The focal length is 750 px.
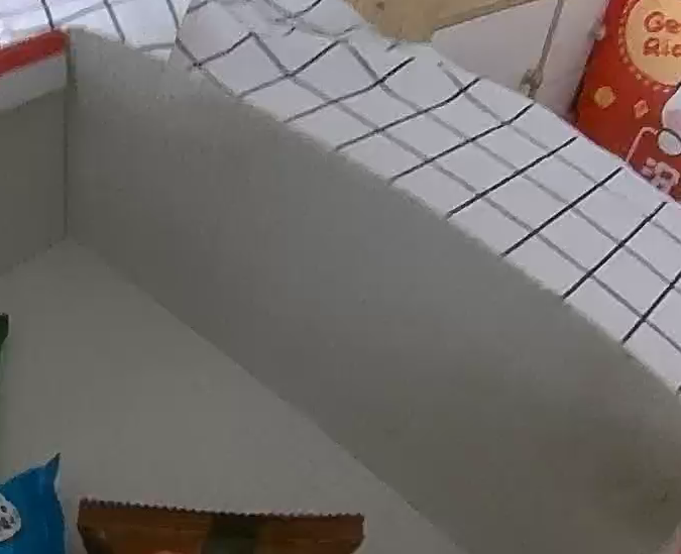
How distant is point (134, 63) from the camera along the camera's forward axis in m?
0.262

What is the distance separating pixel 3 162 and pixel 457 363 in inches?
7.39

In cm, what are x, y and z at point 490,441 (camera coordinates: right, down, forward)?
(4.8, 4.9, 23.0)

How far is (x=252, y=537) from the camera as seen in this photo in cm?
20.1

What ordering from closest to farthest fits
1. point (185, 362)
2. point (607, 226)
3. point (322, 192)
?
point (322, 192) < point (185, 362) < point (607, 226)

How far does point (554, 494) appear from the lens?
8.64 inches

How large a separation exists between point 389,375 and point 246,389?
6.7 cm

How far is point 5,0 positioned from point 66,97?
0.823ft

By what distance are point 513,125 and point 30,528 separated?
411mm

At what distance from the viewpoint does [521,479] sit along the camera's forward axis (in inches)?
8.93

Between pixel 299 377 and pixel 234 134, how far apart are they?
0.092 metres

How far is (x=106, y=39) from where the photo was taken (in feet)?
0.868

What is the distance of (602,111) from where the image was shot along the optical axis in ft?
3.025

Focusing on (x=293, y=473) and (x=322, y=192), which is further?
(x=293, y=473)

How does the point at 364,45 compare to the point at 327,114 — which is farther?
the point at 364,45

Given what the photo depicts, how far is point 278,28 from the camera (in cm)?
50.9

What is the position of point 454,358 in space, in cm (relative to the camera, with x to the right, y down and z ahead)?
(3.5, 2.4, 22.8)

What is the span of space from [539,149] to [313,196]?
0.958 ft

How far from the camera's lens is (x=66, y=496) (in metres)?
0.236

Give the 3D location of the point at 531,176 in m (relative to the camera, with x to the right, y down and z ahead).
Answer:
(0.121, -0.066, 0.460)

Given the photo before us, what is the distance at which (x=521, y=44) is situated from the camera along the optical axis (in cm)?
74.2

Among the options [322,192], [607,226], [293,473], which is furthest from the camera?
[607,226]

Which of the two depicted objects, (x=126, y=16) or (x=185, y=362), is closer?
(x=185, y=362)
